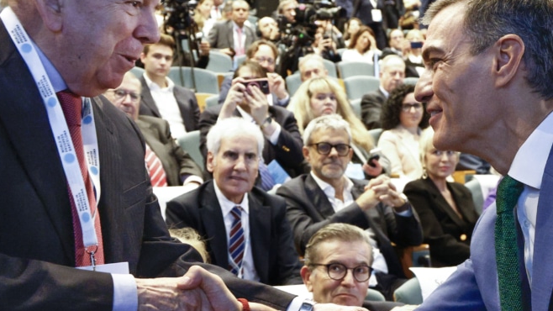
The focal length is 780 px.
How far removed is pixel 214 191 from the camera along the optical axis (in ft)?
12.3

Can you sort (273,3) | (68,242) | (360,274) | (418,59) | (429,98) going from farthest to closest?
(273,3), (418,59), (360,274), (429,98), (68,242)

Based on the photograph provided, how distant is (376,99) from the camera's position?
6540 millimetres

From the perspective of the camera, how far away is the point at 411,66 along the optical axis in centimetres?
775

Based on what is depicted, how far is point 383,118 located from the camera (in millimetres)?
5682

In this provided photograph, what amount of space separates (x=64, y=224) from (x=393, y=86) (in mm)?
5415

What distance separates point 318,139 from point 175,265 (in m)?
2.61

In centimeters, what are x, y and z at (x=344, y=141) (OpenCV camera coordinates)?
(38, -8, 434)

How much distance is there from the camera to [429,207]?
4458 millimetres

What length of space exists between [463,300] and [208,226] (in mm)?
2068

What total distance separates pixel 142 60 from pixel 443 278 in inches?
157

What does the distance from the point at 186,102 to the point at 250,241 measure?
87.5 inches

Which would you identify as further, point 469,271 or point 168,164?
point 168,164

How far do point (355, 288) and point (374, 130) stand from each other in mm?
3373

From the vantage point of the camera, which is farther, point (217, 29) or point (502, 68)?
point (217, 29)

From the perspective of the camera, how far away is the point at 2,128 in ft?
4.50

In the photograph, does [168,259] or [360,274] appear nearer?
[168,259]

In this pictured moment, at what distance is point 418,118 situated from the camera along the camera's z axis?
18.3 feet

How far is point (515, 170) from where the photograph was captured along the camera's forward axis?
57.0 inches

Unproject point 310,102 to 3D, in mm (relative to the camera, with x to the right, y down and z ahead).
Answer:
(246, -377, 5557)

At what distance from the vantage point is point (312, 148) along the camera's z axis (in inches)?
172

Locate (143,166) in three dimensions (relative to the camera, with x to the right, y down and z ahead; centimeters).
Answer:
(-29, 2, 171)

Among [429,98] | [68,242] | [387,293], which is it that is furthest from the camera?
[387,293]
